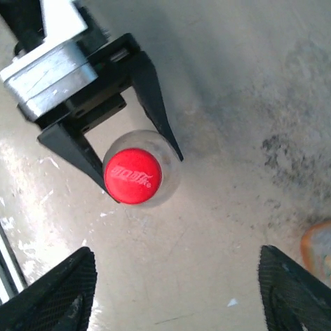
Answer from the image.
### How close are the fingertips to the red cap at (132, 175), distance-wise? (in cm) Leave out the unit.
6.1

